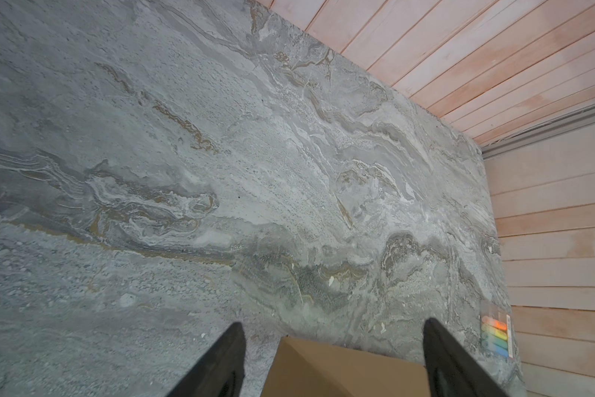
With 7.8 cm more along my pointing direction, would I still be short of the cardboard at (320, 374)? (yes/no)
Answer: No
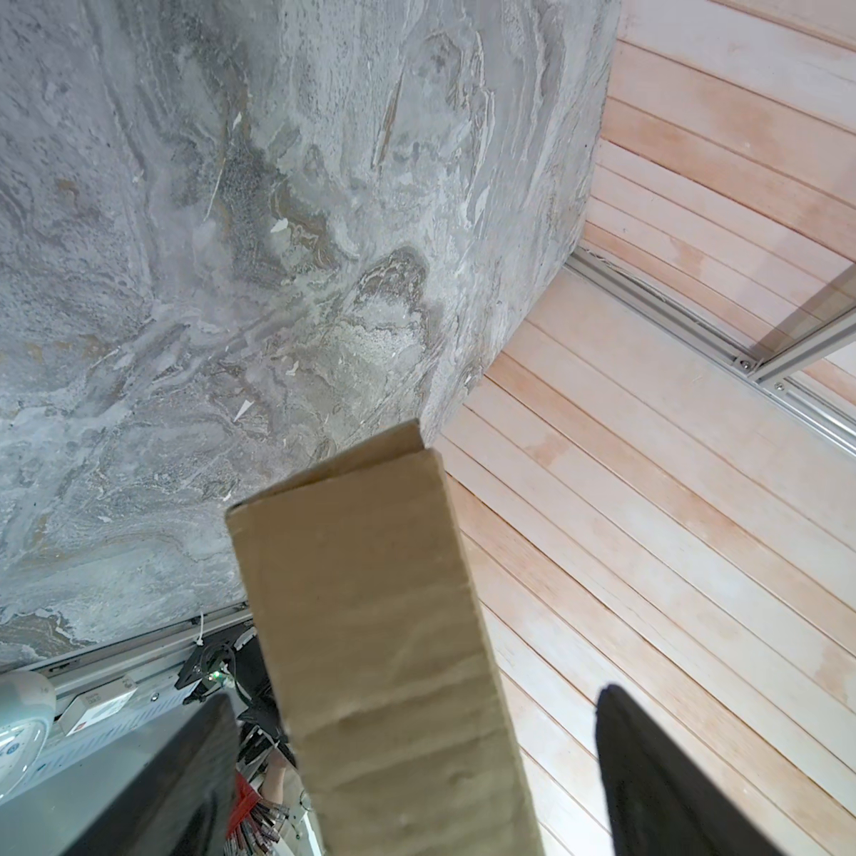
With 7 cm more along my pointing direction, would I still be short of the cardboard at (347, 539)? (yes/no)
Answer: No
